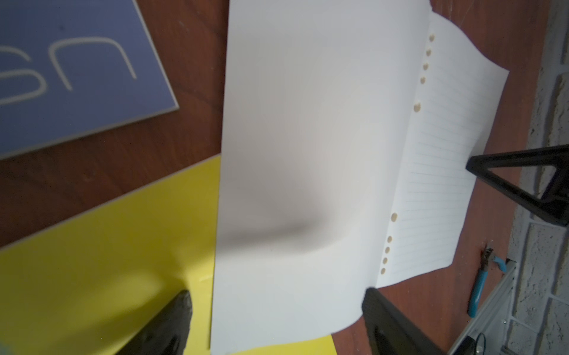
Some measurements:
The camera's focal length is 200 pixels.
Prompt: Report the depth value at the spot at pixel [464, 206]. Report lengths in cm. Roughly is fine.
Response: 25 cm

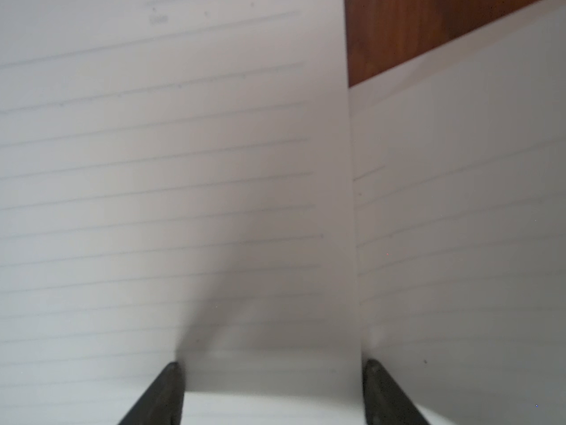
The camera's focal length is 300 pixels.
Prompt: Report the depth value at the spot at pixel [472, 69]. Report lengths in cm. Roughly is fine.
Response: 7 cm

